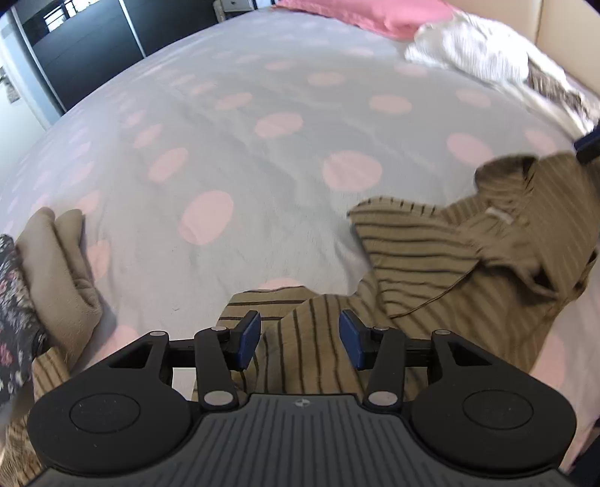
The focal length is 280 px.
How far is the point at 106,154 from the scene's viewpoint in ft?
1.455

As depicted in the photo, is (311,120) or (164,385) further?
(311,120)

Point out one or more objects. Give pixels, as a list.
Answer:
- folded beige garment [60,277]

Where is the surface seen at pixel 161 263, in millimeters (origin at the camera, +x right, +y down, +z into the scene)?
(-148, 14, 265)

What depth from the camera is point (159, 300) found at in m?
0.240

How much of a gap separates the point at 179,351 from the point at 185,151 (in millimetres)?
369

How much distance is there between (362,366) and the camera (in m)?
0.096

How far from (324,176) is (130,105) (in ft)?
2.103

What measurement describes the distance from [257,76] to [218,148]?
10.42 inches

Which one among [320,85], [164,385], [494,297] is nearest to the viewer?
[164,385]

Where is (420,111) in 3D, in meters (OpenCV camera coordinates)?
(0.179, -0.213, 0.361)

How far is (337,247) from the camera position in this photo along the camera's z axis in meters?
0.244

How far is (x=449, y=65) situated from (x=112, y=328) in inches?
29.25

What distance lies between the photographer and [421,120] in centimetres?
34.5

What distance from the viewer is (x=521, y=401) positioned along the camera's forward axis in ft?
0.152

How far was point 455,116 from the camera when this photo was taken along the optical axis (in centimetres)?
35.0

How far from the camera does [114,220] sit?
0.325 meters

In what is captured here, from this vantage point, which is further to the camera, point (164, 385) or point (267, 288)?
point (267, 288)
